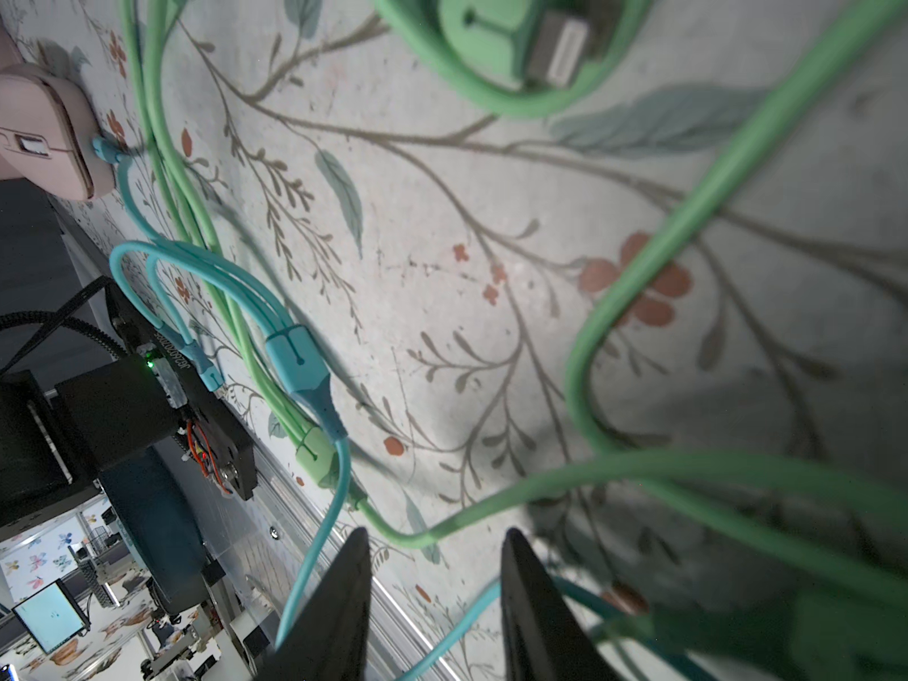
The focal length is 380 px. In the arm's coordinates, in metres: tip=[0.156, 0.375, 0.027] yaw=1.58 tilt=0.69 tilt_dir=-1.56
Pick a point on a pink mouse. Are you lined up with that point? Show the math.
Pink mouse: pixel (39, 132)
Going straight down, the gripper lands at: (471, 517)
Error right in the image ~ -0.254 m
Error up in the image ~ 0.086 m
Image right, in the arm's axes = (cos(yaw), sin(yaw)) = (cos(1.58), sin(1.58)) = (-0.009, 1.000)
Image up, in the arm's axes = (-sin(yaw), cos(yaw)) = (-1.000, -0.009)
Move = error right * image right + error up * image up = -0.254 * (-0.009, 1.000) + 0.086 * (-1.000, -0.009) = (-0.084, -0.255) m
Target = tip + move = (0.156, 0.375) + (-0.084, -0.255) = (0.072, 0.120) m
Distance to move = sqrt((-0.084)**2 + (-0.255)**2) = 0.268 m
Lined up (within 0.02 m)? 0.268 >= 0.02, so no
